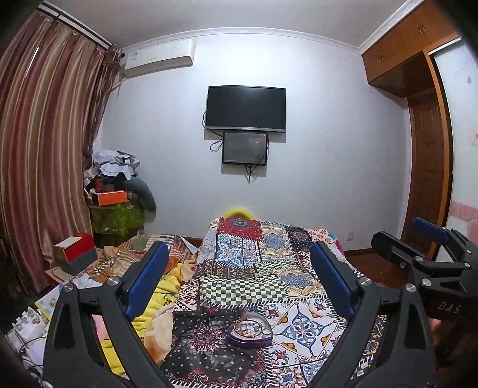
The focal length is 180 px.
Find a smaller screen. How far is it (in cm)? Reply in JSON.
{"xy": [245, 148], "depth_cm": 159.5}
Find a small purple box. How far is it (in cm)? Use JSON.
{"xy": [250, 333], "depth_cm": 31.8}
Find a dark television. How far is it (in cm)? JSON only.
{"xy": [246, 109], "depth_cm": 155.1}
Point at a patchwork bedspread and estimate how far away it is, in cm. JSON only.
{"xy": [257, 257], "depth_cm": 82.2}
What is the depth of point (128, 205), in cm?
147.5
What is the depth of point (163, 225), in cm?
181.2
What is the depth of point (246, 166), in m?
1.691
